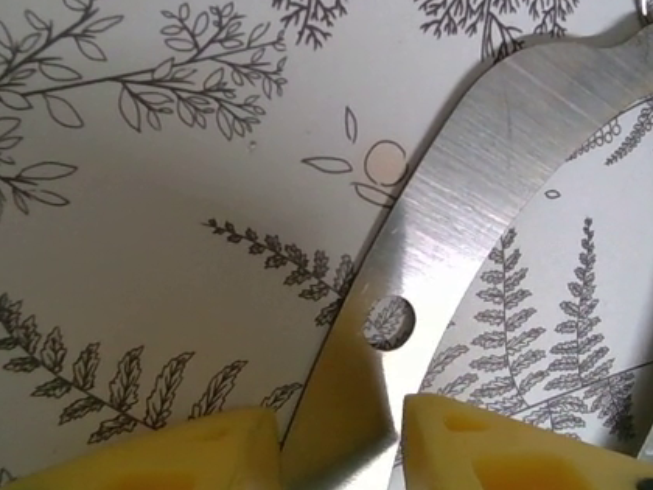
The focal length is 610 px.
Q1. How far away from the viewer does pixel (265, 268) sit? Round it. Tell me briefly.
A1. 9 centimeters or so.

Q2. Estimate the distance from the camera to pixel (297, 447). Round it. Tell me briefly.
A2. Looks like 10 centimeters.

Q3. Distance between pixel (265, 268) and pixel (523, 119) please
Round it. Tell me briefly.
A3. Roughly 5 centimeters.

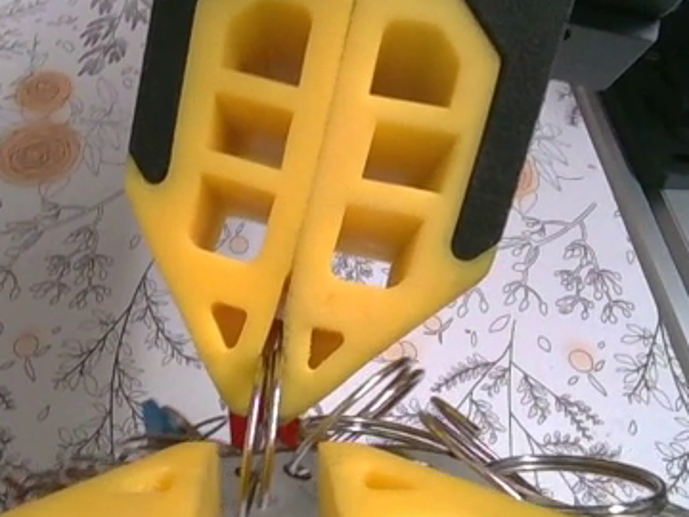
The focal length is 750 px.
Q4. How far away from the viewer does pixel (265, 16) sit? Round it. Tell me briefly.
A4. 10 centimeters or so.

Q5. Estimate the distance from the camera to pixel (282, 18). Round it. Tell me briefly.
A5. Looks like 10 centimeters.

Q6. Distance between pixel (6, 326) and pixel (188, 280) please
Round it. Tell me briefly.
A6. Roughly 19 centimeters.

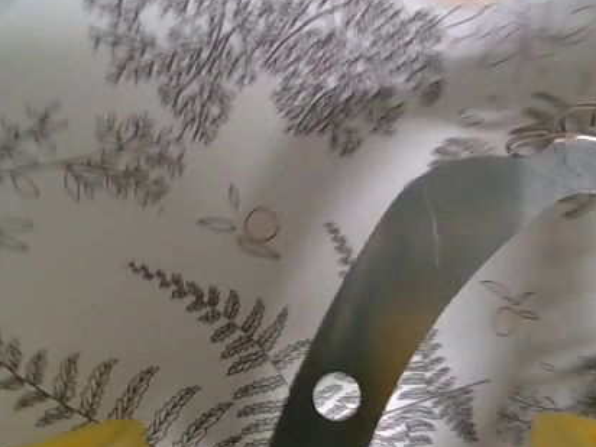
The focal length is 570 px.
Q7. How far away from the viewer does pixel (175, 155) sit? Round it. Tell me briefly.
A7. 12 centimeters or so.

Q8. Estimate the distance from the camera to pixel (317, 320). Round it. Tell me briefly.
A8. Looks like 13 centimeters.

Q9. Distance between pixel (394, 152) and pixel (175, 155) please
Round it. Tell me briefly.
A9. Roughly 5 centimeters.

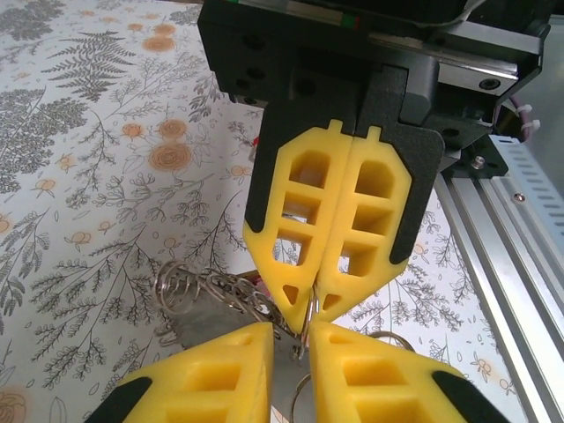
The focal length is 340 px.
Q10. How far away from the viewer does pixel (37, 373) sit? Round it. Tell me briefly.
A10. 20 centimeters or so.

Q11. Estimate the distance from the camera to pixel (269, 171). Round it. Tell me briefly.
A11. Looks like 10 centimeters.

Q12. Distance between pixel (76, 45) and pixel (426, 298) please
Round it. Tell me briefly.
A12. Roughly 49 centimeters.

